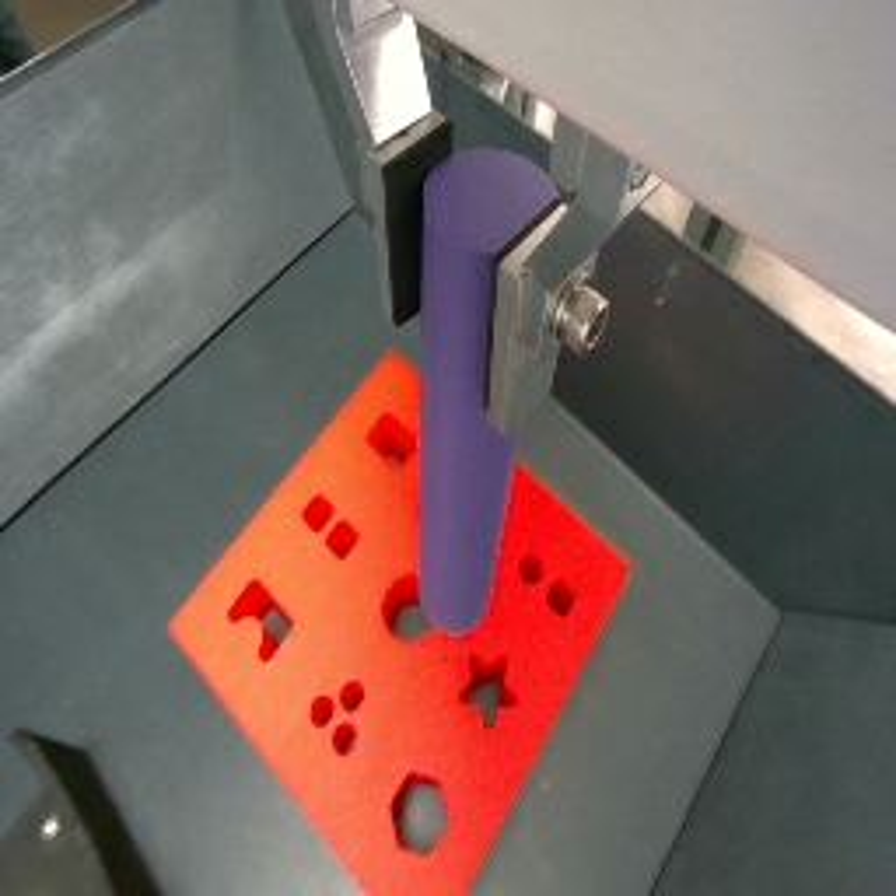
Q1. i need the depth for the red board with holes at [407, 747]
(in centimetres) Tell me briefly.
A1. Somewhere near 34.2 cm.

